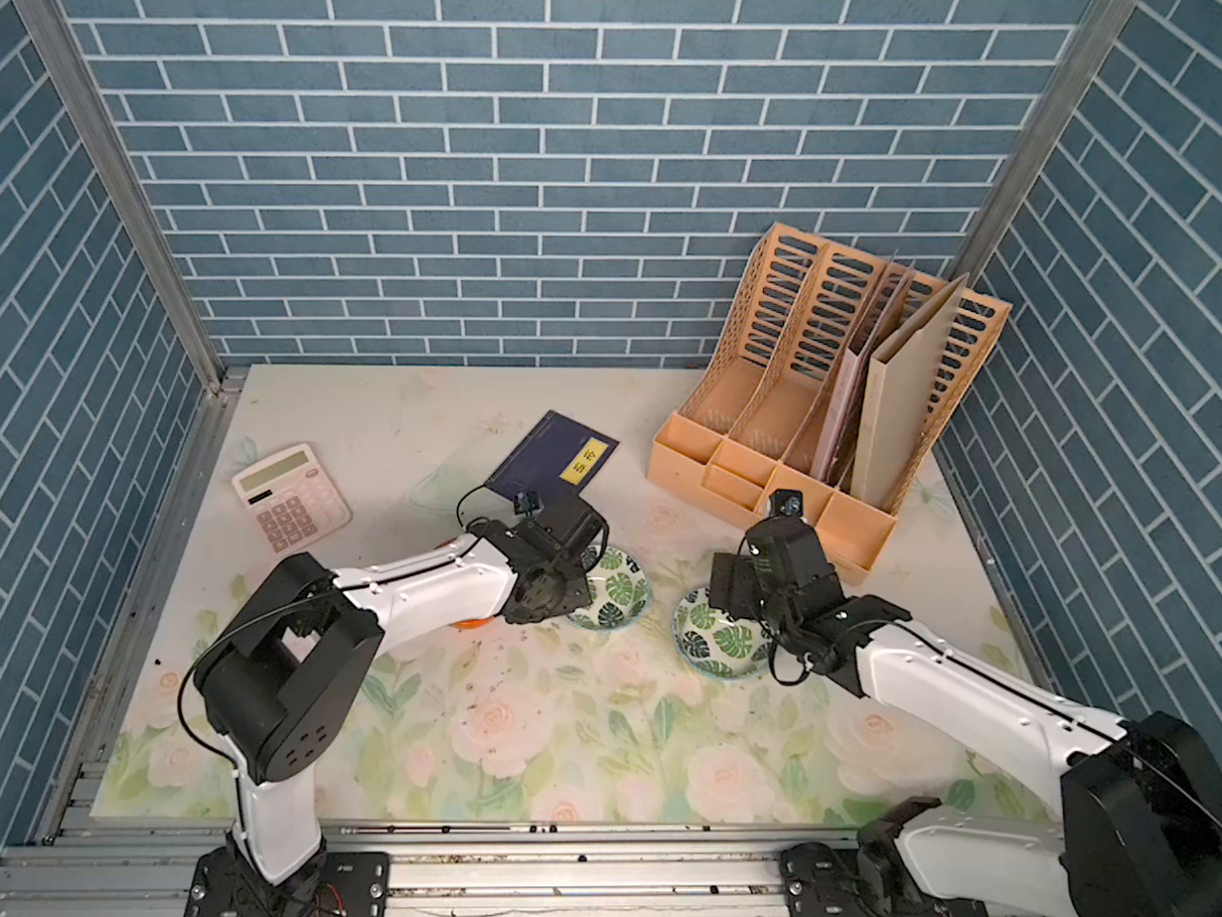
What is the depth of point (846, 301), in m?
1.073
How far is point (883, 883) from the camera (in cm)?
66.2
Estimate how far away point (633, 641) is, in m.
0.934
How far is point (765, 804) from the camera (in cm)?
81.5
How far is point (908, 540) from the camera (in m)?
1.040
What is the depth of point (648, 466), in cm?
107.5
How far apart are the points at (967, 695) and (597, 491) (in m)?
0.605
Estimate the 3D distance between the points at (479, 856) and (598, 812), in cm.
13.7
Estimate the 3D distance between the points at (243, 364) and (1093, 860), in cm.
122.5
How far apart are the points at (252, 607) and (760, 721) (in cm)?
63.2
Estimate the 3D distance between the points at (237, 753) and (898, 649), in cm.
51.3
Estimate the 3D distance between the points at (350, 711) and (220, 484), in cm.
68.2
